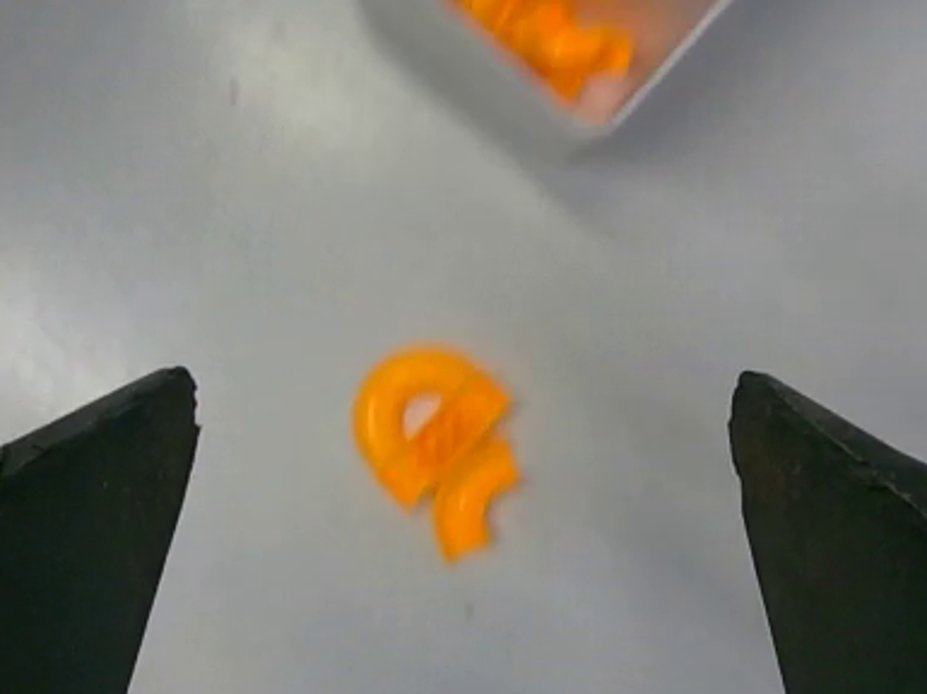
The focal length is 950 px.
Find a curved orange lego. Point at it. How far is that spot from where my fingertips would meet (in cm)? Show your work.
Where the fingertips would meet: pixel (459, 392), depth ≈ 14.9 cm
Curved orange lego: pixel (461, 507), depth ≈ 30.3 cm
Ahead = object depth − fingertip depth = 30.3 − 14.9 = 15.4 cm
Right of the fingertips ≈ -0.5 cm
Down from the fingertips ≈ 5.6 cm
Total distance = √(ahead² + right² + down²) = √(15.4² + (-0.5)² + 5.6²) = 16.4 cm
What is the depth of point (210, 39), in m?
0.31
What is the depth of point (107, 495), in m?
0.12
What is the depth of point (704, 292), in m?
0.32
